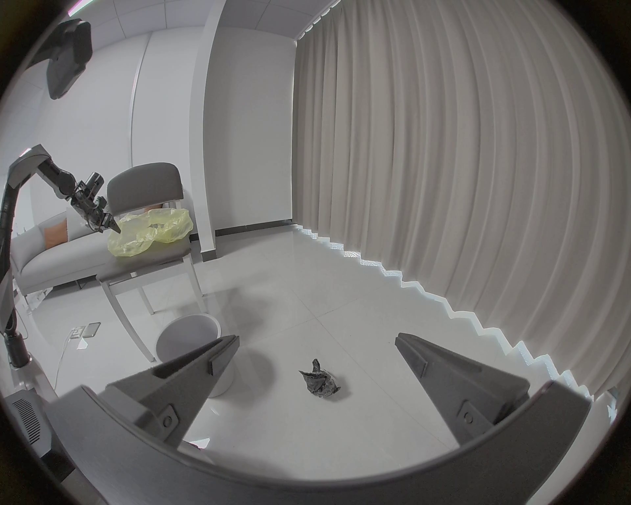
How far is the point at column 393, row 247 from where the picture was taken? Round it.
1.16m
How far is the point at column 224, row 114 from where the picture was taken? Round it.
1.54m
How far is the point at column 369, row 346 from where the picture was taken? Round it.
0.67m
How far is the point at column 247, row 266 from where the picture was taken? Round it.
1.33m
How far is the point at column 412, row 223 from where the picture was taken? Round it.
1.01m
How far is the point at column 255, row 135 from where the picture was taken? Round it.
1.84m
